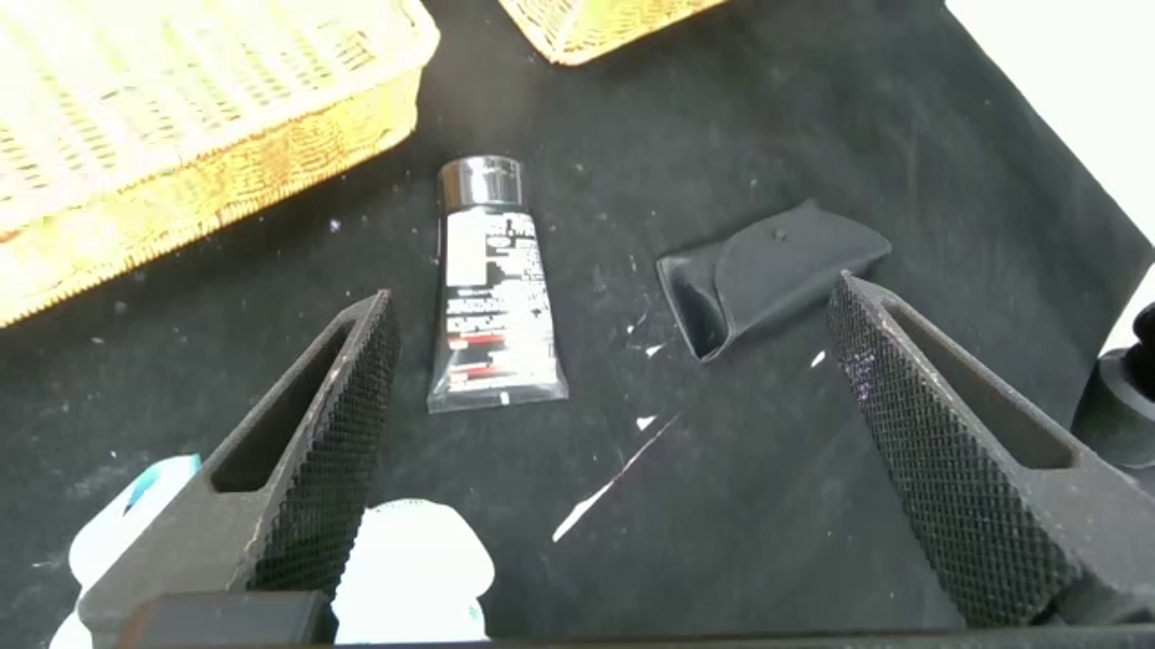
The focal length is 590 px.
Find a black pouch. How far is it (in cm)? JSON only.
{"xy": [751, 278], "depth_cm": 37.0}
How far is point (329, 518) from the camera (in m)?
0.085
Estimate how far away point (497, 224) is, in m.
0.296
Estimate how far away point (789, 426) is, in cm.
36.8
